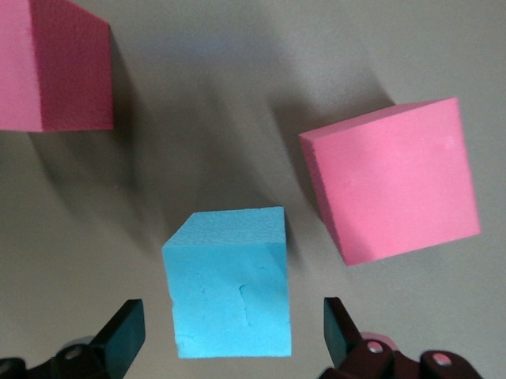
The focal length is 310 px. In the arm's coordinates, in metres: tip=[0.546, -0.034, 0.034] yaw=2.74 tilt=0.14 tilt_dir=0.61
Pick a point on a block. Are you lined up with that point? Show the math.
Block: at (230, 279)
Where the gripper would land: (234, 302)
Gap right in the image ≈ 0.001 m
Gap up in the image ≈ 0.024 m
Image right, in the arm's axes = (cos(yaw), sin(yaw)) = (cos(2.74), sin(2.74)) = (-0.920, 0.391)
Image up, in the arm's axes = (-sin(yaw), cos(yaw)) = (-0.391, -0.920)
Move = gap right × image right + gap up × image up = 0.001 × (-0.920, 0.391) + 0.024 × (-0.391, -0.920) = (-0.010, -0.022) m
Target = tip + move = (0.546, -0.034) + (-0.010, -0.022) = (0.536, -0.056) m
Distance to move = √((-0.010)² + (-0.022)²) = 0.024 m
Lined up (within 0.02 m)? 0.024 ≥ 0.02, so no
